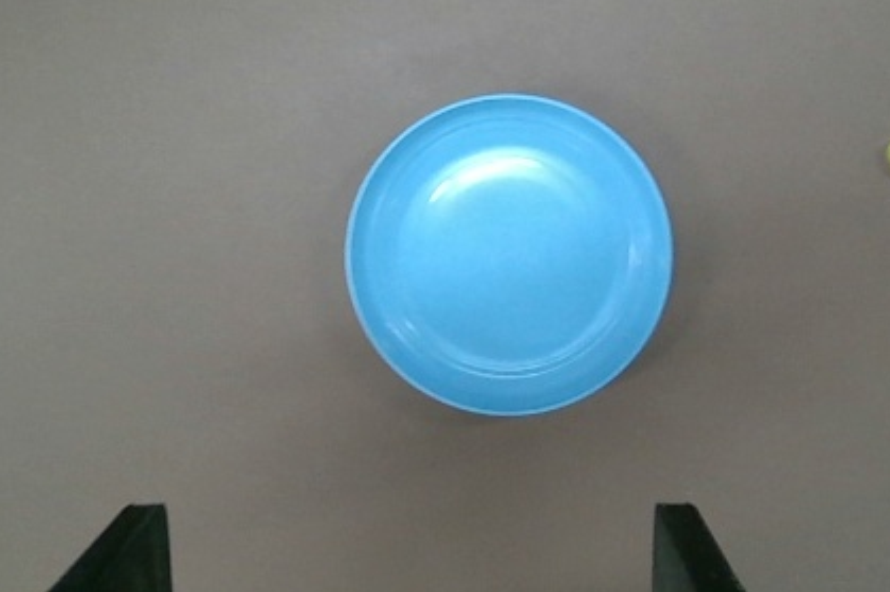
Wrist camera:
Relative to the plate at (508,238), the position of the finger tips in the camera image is lower.
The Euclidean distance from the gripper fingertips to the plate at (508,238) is 361 millimeters.
